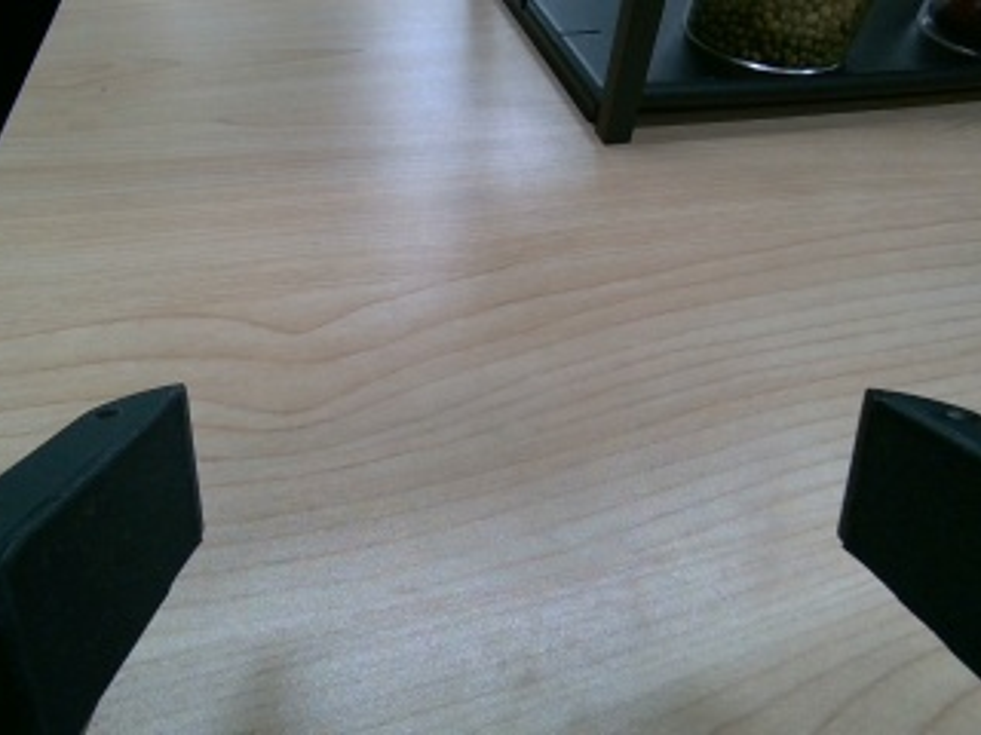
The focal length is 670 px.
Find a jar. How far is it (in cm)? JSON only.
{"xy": [789, 38], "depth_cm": 23.9}
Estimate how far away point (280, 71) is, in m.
0.26
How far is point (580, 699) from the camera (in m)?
0.11
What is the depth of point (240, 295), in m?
0.17
